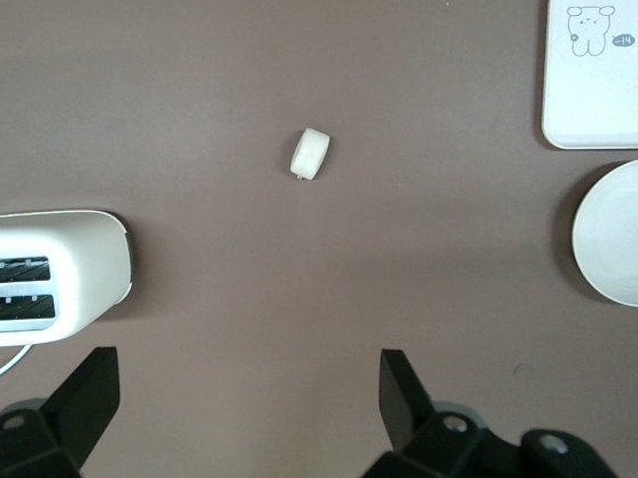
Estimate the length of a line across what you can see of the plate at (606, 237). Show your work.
Actual size ≈ 16.1 cm
Edge pixels: (606, 174), (606, 296)
Apparent size = 296 - 174 = 122 px
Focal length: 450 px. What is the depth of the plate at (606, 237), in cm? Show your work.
Distance = focal length × actual size / apparent size = 450 × 16.1 / 122 = 59.4 cm
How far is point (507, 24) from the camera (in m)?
0.582
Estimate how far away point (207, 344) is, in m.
0.637
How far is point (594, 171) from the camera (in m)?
0.597
